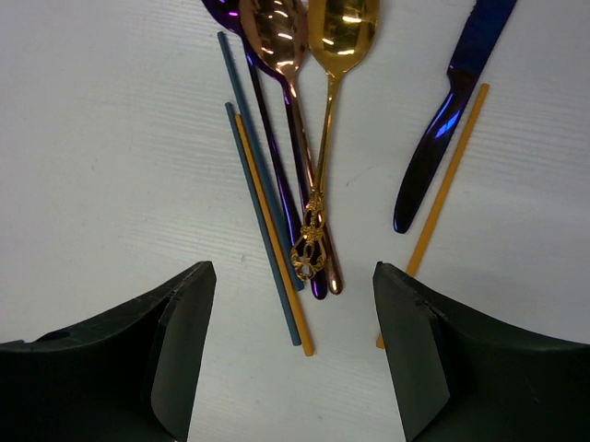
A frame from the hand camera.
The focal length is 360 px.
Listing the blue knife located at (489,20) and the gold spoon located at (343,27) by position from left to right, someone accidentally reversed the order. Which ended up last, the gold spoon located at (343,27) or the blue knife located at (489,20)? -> the gold spoon
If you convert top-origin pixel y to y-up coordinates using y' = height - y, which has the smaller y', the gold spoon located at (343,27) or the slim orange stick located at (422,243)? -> the slim orange stick
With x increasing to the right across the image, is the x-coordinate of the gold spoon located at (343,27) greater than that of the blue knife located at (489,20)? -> no
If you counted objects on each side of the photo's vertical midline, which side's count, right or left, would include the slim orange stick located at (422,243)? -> right
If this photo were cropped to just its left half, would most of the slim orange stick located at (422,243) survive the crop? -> no
